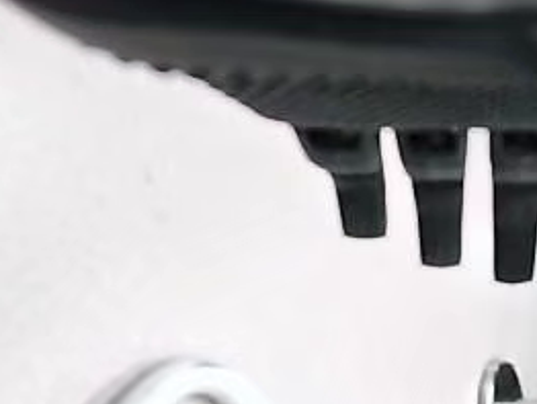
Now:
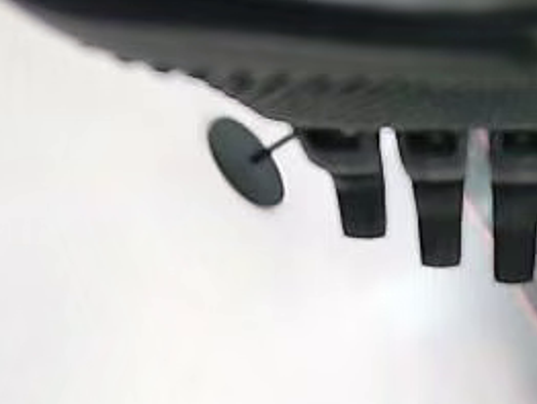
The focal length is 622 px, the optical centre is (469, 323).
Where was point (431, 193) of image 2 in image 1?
on the gripper
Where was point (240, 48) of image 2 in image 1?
on the gripper
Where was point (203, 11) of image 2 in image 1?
on the gripper
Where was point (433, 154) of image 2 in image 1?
on the gripper
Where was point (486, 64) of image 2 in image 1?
on the gripper
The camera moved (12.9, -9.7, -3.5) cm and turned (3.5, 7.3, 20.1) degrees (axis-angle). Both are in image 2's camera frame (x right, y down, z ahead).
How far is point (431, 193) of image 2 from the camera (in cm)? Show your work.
Same point in image 1: it moves with the camera, so can't triangulate
Depth ≈ 15.2 cm
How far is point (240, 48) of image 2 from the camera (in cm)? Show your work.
Same point in image 1: it moves with the camera, so can't triangulate
Depth ≈ 5.9 cm
